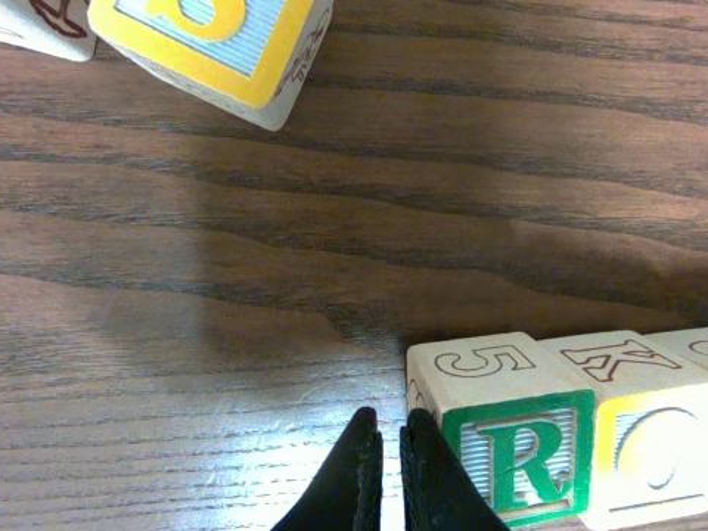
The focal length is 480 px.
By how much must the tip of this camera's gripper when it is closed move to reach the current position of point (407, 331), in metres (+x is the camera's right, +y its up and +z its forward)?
(0.007, 0.018, 0.022)

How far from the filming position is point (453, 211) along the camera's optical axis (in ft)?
0.37

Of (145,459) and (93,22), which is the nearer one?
(93,22)

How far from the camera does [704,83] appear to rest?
0.11m

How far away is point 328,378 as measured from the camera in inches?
4.61

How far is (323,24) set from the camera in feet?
0.32

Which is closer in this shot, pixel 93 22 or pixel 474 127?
pixel 93 22

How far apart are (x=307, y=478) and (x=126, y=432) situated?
4.4cm

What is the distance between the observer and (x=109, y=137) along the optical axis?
0.351 feet

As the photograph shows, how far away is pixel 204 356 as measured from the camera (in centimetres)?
11.5

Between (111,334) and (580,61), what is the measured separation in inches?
5.00

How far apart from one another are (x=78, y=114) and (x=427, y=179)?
7.7 cm

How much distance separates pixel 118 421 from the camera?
0.379 ft

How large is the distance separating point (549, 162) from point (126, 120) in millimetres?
97

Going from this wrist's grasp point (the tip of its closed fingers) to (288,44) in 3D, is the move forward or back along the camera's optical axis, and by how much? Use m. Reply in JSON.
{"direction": "back", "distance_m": 0.017}

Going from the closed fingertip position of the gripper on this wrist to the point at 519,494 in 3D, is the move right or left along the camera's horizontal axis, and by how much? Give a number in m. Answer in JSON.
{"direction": "right", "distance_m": 0.025}

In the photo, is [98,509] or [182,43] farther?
[98,509]

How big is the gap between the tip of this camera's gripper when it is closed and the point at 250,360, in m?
0.04

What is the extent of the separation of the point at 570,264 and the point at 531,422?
0.05m

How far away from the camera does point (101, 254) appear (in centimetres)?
11.0

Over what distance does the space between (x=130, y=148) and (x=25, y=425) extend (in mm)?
68

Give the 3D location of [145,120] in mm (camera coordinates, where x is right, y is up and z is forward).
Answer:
(-45, 31, 107)

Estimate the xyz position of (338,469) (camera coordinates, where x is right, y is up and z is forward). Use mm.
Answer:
(-2, -29, 68)

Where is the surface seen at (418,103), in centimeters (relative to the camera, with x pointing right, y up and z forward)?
(1.5, 3.7, 11.0)

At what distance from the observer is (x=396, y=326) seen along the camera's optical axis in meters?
0.12
